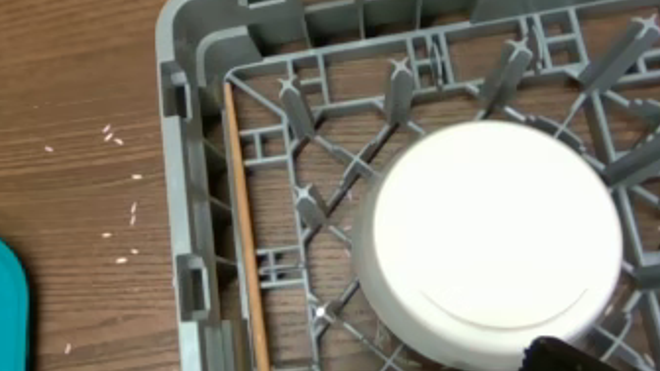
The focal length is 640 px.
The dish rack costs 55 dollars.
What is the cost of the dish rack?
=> The dish rack costs 55 dollars.
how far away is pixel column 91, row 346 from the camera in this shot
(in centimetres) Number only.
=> 37.9
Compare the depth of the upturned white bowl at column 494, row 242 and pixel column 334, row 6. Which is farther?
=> pixel column 334, row 6
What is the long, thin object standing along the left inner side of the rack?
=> A wooden stick
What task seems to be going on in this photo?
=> A piece of white dishware seems to be being placed in or taken from a dish rack.
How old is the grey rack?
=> The photo can't show how old the rack is.
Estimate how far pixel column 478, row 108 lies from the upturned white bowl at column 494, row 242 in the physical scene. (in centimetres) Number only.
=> 12.8
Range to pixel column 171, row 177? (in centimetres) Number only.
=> 29.4
